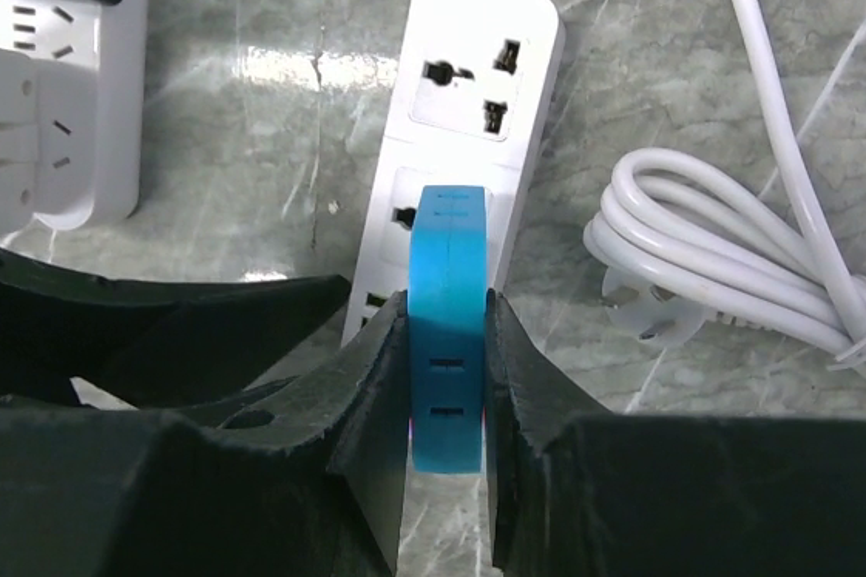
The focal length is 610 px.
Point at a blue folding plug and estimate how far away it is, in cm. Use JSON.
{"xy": [446, 298], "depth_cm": 12.9}
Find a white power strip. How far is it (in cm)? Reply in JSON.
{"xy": [483, 43], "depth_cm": 19.3}
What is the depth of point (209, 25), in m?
0.245
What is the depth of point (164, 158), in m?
0.259
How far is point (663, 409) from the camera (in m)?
0.228
